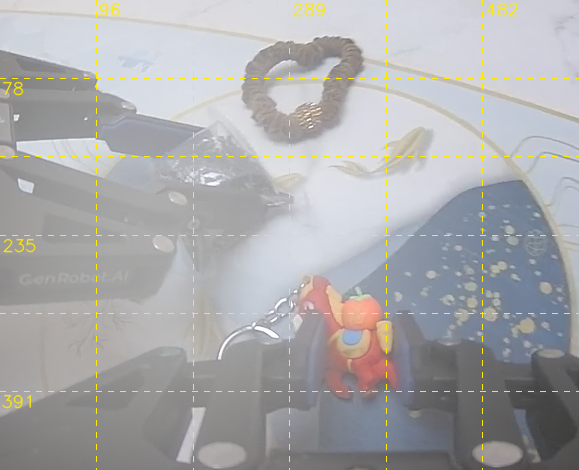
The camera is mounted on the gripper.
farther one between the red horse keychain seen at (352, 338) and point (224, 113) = point (224, 113)
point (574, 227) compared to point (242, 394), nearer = point (242, 394)
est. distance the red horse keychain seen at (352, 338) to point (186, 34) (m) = 0.253
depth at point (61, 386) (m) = 0.193
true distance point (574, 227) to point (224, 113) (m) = 0.196
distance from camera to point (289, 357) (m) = 0.104
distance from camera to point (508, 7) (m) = 0.275
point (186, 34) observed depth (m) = 0.303
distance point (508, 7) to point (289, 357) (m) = 0.297
